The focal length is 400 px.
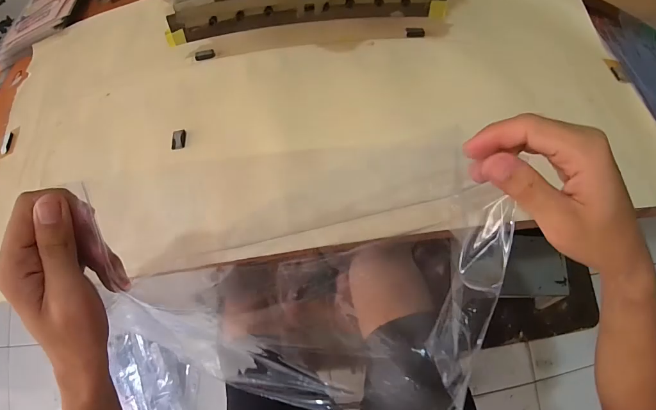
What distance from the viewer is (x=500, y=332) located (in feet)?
3.35

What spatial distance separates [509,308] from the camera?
1.06 m

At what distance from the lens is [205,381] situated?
112.5cm

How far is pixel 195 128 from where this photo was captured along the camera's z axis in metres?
0.40

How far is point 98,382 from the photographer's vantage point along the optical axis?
20.6 cm

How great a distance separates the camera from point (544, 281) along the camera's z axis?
3.433 feet

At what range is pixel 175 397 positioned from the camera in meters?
1.02

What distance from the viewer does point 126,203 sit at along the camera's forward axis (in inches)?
14.50

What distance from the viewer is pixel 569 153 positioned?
189 mm
